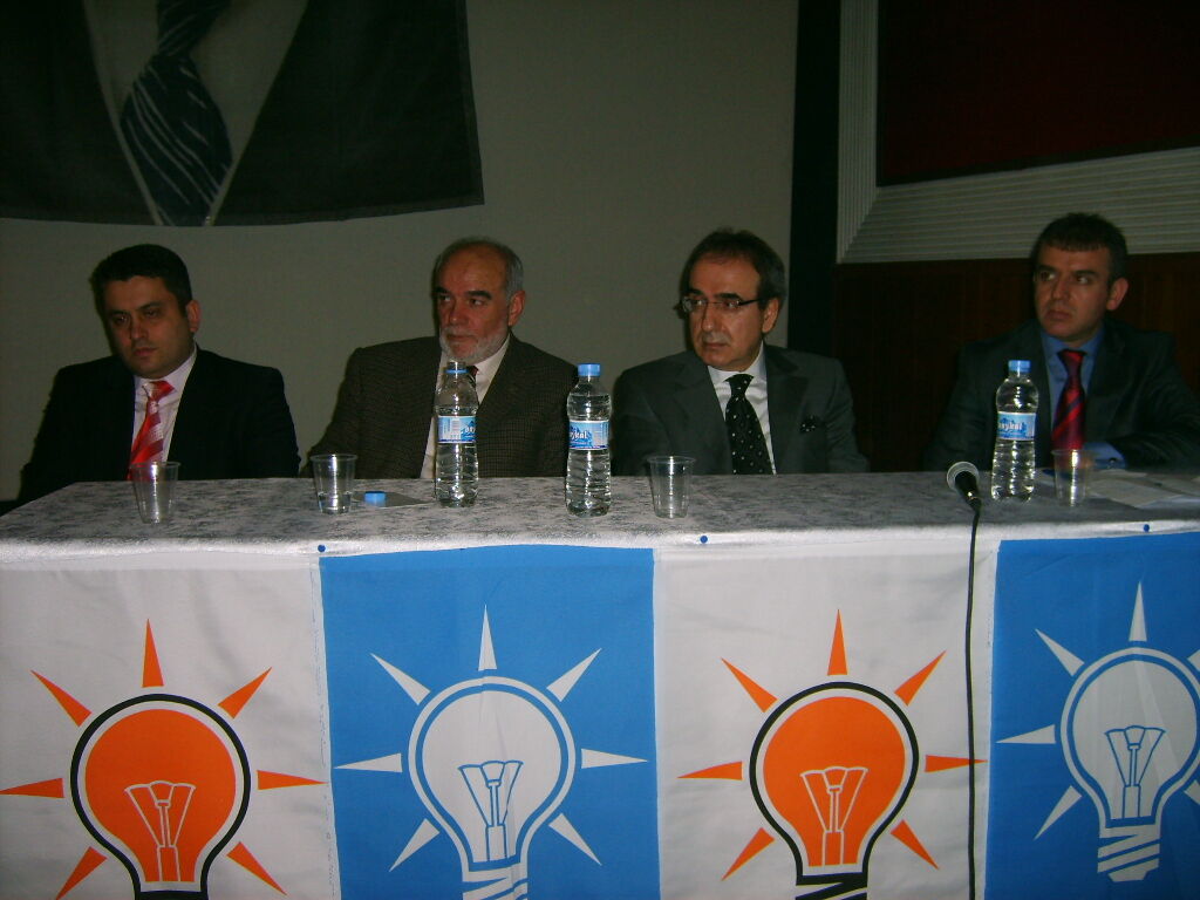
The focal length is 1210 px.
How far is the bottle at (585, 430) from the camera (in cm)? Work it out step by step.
Edges: (588, 363), (588, 516)
Physical span ≈ 21.8 cm
Span in the image = 516 - 363 = 153 px
Distance from the camera = focal length * physical span / span in the image = 1210 * 21.8 / 153 = 172.4 cm
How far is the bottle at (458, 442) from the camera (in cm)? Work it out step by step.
Edges: (455, 359), (455, 507)
Physical span ≈ 21.9 cm
Span in the image = 507 - 359 = 148 px
Distance from the camera = focal length * physical span / span in the image = 1210 * 21.9 / 148 = 179.0 cm
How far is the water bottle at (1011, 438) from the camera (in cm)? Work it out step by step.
Edges: (1017, 359), (1012, 499)
Physical span ≈ 21.5 cm
Span in the image = sqrt((1017 - 1012)^2 + (499 - 359)^2) = 140 px
Distance from the camera = focal length * physical span / span in the image = 1210 * 21.5 / 140 = 185.8 cm
